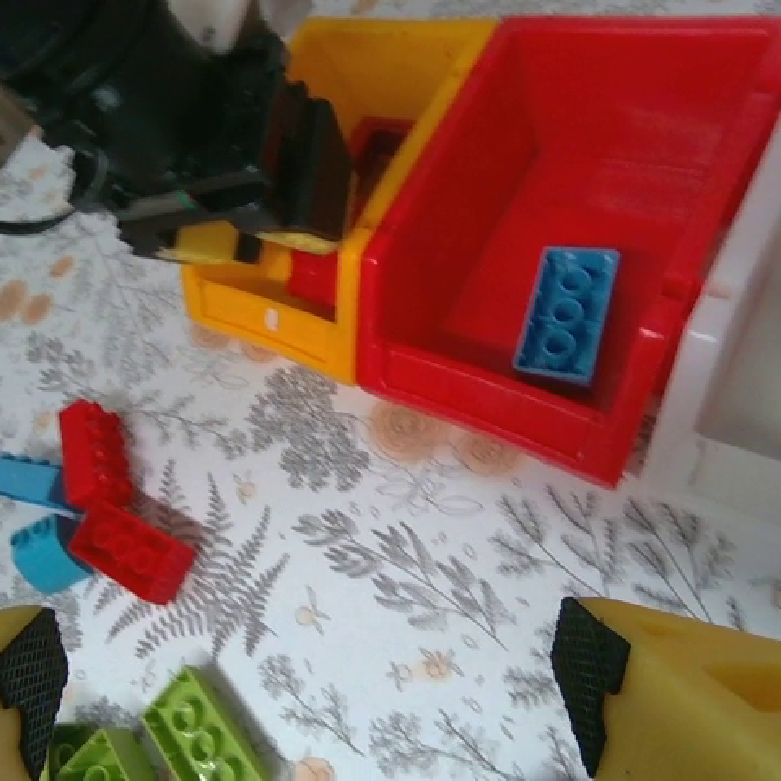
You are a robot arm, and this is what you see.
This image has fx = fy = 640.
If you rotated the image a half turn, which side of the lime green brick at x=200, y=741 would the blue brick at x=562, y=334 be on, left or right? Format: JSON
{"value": "left"}
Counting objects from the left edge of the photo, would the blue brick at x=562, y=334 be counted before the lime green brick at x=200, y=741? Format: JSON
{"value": "no"}
